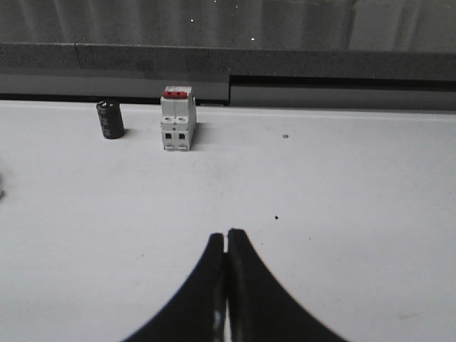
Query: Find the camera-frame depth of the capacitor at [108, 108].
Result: 46.8 centimetres
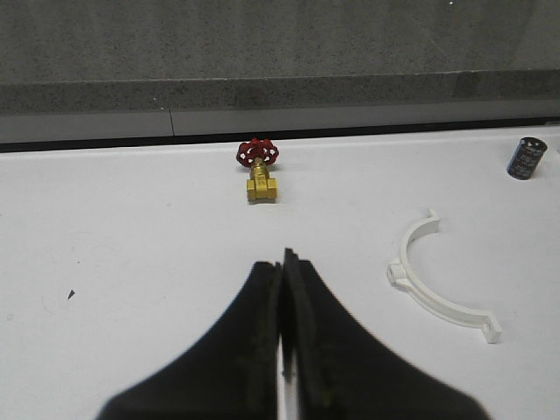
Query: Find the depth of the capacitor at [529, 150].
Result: 51.1 centimetres
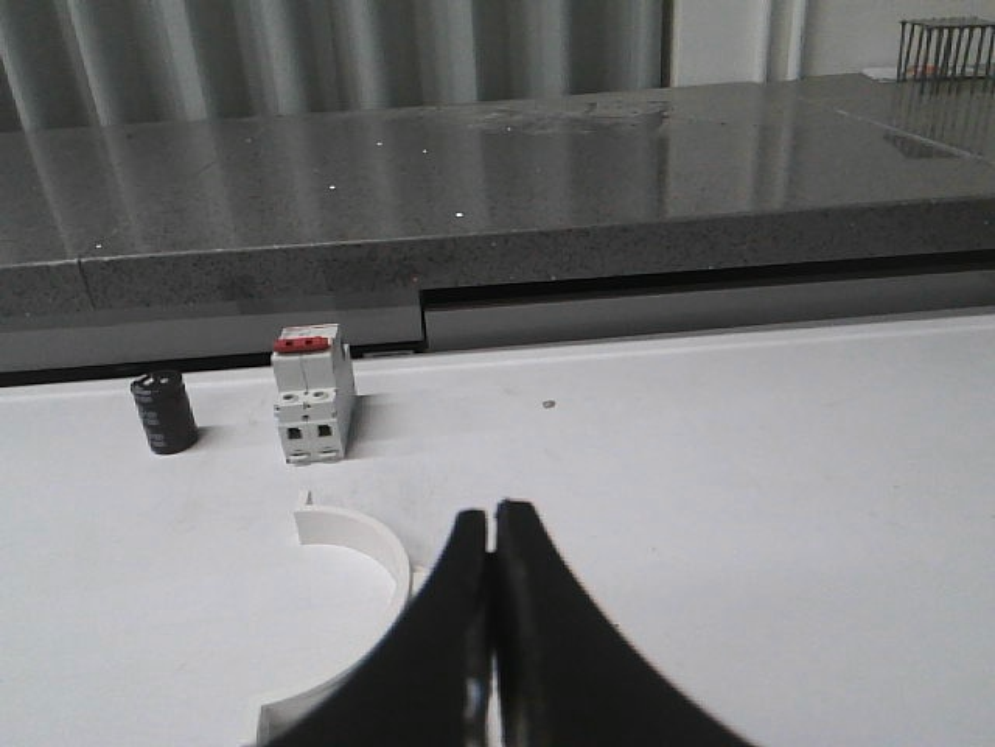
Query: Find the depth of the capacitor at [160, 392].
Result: 47.2 centimetres
